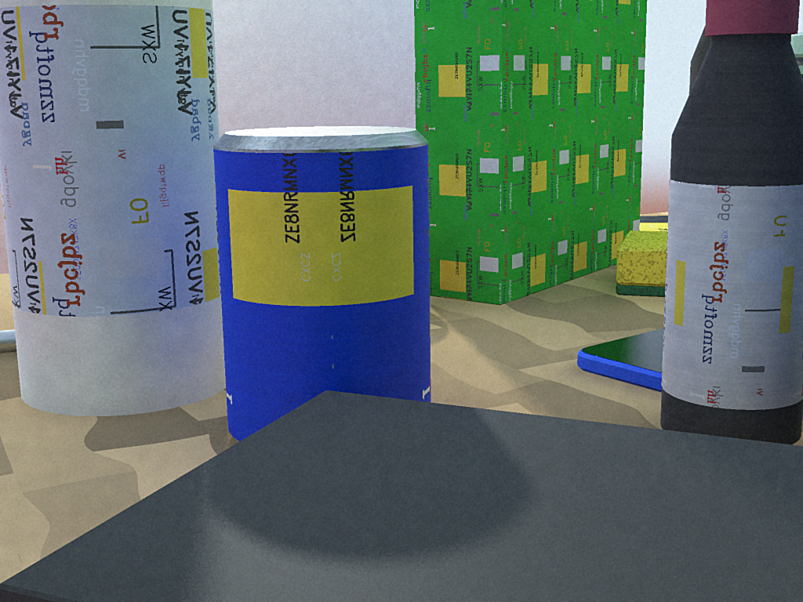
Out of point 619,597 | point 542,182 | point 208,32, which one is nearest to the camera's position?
point 619,597

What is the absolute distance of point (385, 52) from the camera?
4.367 m

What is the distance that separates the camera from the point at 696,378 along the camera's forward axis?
36.0 cm

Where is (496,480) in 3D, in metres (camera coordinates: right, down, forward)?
(0.024, 0.045, 0.258)

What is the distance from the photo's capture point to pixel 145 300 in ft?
1.314

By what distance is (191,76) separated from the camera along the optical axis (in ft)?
1.315

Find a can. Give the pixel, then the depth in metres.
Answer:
(322,266), 0.332 metres

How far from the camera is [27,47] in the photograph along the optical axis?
37.9 centimetres

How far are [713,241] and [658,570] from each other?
165 millimetres

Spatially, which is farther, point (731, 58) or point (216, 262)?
point (216, 262)

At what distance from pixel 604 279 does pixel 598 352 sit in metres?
0.213

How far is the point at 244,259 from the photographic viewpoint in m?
0.340

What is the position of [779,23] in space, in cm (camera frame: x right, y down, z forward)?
(12.3, -9.0, 33.7)

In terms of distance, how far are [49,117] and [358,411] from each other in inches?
6.66

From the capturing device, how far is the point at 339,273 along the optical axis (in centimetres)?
33.3

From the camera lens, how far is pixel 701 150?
345 mm

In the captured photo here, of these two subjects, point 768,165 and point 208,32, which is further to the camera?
point 208,32

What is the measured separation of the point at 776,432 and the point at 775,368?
0.91 inches
